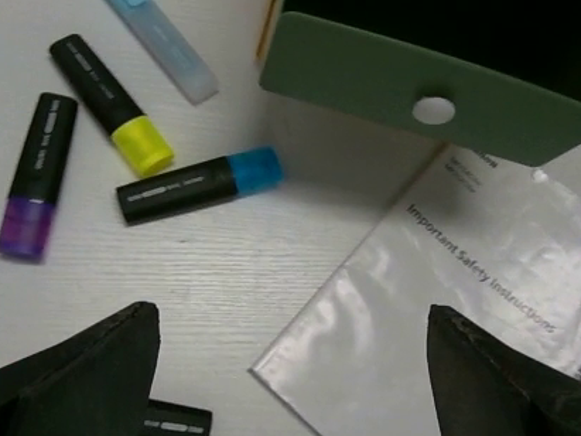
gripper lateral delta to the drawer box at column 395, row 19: right: 57 millimetres
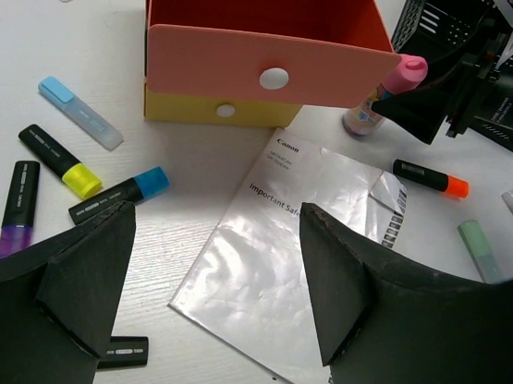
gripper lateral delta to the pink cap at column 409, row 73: right: 206 millimetres
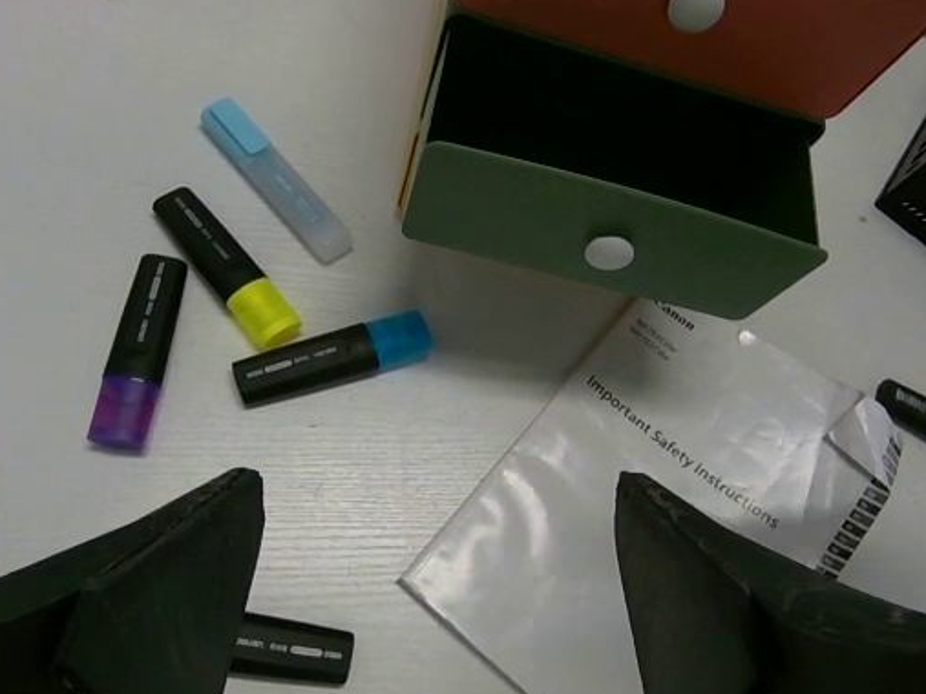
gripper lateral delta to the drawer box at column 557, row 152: right: 55 millimetres
